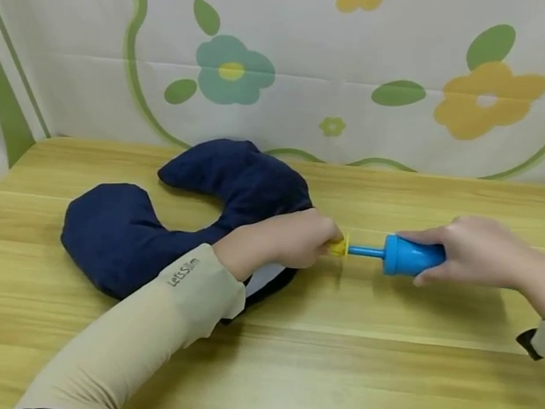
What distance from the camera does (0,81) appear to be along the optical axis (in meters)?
0.598

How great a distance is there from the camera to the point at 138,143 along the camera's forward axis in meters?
0.720

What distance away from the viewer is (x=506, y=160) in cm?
65.0

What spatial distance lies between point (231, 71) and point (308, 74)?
0.116 meters

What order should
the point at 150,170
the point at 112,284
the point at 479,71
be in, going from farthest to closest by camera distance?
the point at 150,170, the point at 479,71, the point at 112,284

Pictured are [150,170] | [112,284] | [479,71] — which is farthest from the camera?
[150,170]

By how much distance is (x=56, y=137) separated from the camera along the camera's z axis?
73.4 cm

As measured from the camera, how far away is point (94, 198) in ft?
1.785

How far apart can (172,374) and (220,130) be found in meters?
0.401

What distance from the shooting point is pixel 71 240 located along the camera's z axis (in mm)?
503

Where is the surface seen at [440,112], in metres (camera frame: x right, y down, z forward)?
(0.256, -0.155, 0.601)

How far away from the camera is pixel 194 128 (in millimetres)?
686

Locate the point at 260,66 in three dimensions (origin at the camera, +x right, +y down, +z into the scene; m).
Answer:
(-0.017, -0.225, 0.582)

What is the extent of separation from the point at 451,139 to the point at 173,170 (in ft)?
1.446

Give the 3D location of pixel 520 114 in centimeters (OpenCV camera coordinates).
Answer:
(37.4, -15.0, 58.9)

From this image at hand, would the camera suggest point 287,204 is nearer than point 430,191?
Yes

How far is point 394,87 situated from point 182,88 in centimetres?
32.6

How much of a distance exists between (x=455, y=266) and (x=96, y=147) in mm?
597

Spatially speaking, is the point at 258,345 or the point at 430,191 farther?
the point at 430,191

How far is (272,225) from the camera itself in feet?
1.350

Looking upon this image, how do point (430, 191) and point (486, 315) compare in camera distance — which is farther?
point (430, 191)

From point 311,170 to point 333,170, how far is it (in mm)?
39

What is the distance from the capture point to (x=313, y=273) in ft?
1.803
